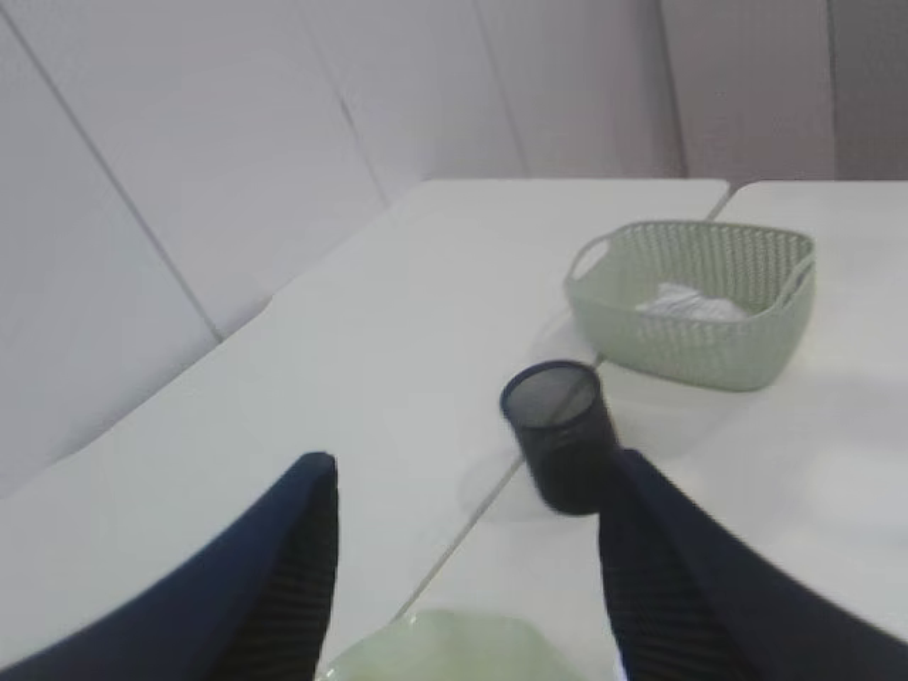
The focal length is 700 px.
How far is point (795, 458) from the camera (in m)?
0.552
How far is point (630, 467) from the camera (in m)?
0.109
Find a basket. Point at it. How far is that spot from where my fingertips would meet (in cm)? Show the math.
Where the fingertips would meet: at (467, 502), depth ≈ 12.0 cm
Basket: at (752, 266), depth ≈ 68.9 cm
Ahead = object depth − fingertip depth = 68.9 − 12.0 = 56.9 cm
Right of the fingertips ≈ 29.0 cm
Down from the fingertips ≈ -8.3 cm
Total distance = √(ahead² + right² + down²) = √(56.9² + 29.0² + (-8.3)²) = 64.4 cm
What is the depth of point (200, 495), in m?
0.769
